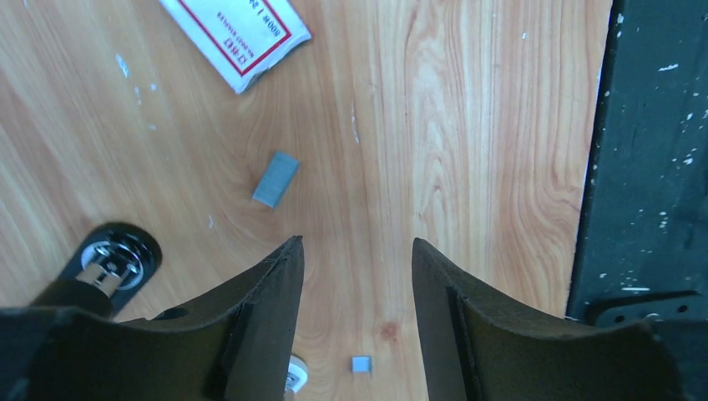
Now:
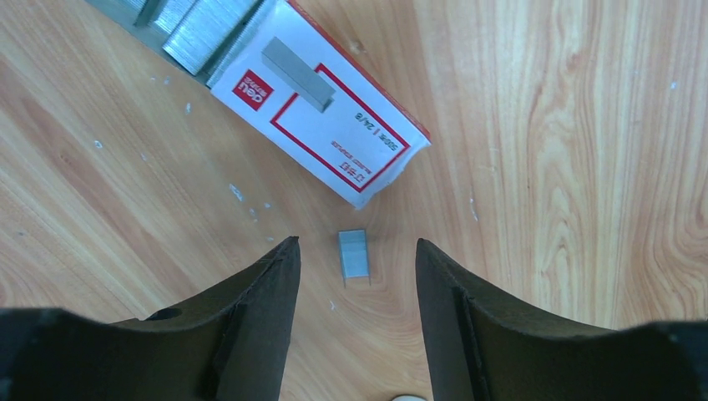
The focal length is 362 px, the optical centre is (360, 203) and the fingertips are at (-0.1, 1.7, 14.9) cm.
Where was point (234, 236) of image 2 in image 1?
[114, 118]
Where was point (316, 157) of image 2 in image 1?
[201, 27]
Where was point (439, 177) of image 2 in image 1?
[323, 86]
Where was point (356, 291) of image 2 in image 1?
[238, 207]
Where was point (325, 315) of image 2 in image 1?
[201, 231]
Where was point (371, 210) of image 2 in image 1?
[253, 103]
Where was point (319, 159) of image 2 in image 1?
[204, 30]
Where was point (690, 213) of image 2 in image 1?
[546, 170]
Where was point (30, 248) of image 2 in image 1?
out of view
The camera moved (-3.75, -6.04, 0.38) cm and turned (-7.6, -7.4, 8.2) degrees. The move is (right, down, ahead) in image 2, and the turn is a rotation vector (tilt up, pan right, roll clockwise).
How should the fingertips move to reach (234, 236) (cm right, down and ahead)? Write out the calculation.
Same point in image 1: (114, 118)
Lens distortion: small
With the camera's turn undone = (114, 118) rotated by (7.6, 7.4, -8.2) degrees = (158, 106)
Shift in y = 106 - 236 = -130 px
Pixels from centre = 106 - 203 = -97 px
Depth = (focal length · move down - pixels from centre · move ahead) / shift = (362 · (-6.04) - (-97) · 0.38) / (-130) = (-2186.48 - (-36.86)) / (-130) = -2149.62 / (-130) = 16.5 cm
Right of the camera = (x - centre x) · depth / focal length = (234 - 360) · 16.5 / 362 = -5.7 cm
Down from the camera = (y - centre y) · depth / focal length = (236 - 203) · 16.5 / 362 = 1.5 cm
Offset = (right, down, depth) - fingertips = (-5.7, 1.5, 16.5) - (-0.1, 1.7, 14.9) = (-5.6, -0.2, 1.6) cm
Is that point where the fingertips would close? no
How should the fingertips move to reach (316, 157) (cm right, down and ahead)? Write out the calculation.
Same point in image 1: (201, 27)
Lens distortion: small
With the camera's turn undone = (201, 27) rotated by (7.6, 7.4, -8.2) degrees = (218, -3)
Shift in y = -3 - 157 = -160 px
Pixels from centre = -3 - 203 = -206 px
Depth = (focal length · move down - pixels from centre · move ahead) / shift = (362 · (-6.04) - (-206) · 0.38) / (-160) = (-2186.48 - (-78.28)) / (-160) = -2108.2 / (-160) = 13.2 cm
Right of the camera = (x - centre x) · depth / focal length = (316 - 360) · 13.2 / 362 = -1.6 cm
Down from the camera = (y - centre y) · depth / focal length = (157 - 203) · 13.2 / 362 = -1.7 cm
Offset = (right, down, depth) - fingertips = (-1.6, -1.7, 13.2) - (-0.1, 1.7, 14.9) = (-1.5, -3.4, -1.7) cm
Is that point where the fingertips would close? no
